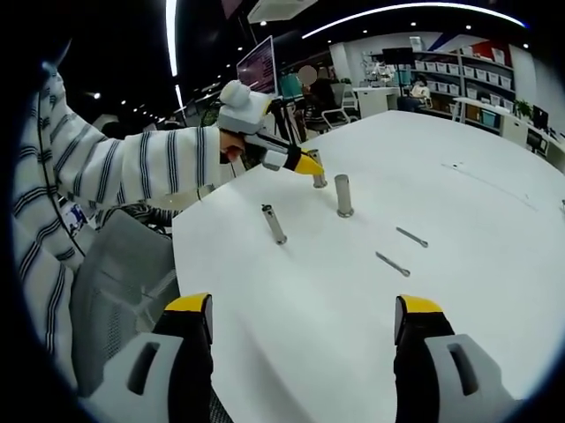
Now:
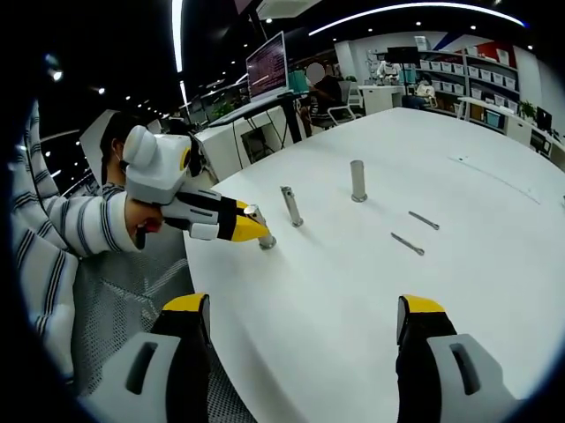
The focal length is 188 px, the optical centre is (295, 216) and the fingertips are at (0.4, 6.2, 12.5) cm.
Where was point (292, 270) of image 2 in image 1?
[276, 289]
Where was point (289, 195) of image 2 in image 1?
[270, 214]
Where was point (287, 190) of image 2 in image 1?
[268, 209]
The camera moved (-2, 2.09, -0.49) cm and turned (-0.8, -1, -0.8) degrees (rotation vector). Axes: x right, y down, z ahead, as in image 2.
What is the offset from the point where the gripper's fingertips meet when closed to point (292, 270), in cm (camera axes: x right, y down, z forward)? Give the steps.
In image 1: (276, 289)
Lens distortion: too large to triangulate
Depth by eye ≈ 22.3 cm
Right of the camera ≈ -0.3 cm
Down from the camera ≈ 6.6 cm
Offset = (right, down, depth) - fingertips = (-0.3, 6.6, 22.3) - (0.4, 6.2, 12.5) = (-0.7, 0.4, 9.8) cm
Would closing now pinch that exact spot? no
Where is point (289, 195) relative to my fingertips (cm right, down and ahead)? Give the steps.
In image 1: (270, 214)
Lens distortion: small
Corrected for the turn = (270, 214) rotated by (0.8, 1, 0.8) degrees = (273, 211)
Shift in x = 273 - 289 = -16 px
Pixels from centre = 273 - 295 = -22 px
Depth = (focal length × move right - pixels from centre × move ahead) / shift = (188 × (-2) - (-22) × (-0.49)) / (-16) = (-376 - 10.78) / (-16) = -386.78 / (-16) = 24.2 cm
Right of the camera = (x - centre x) × depth / focal length = (289 - 295) × 24.2 / 188 = -0.8 cm
Down from the camera = (y - centre y) × depth / focal length = (195 - 216) × 24.2 / 188 = -2.7 cm
Offset = (right, down, depth) - fingertips = (-0.8, -2.7, 24.2) - (0.4, 6.2, 12.5) = (-1.2, -8.9, 11.7) cm
Would closing now pinch that exact spot? no
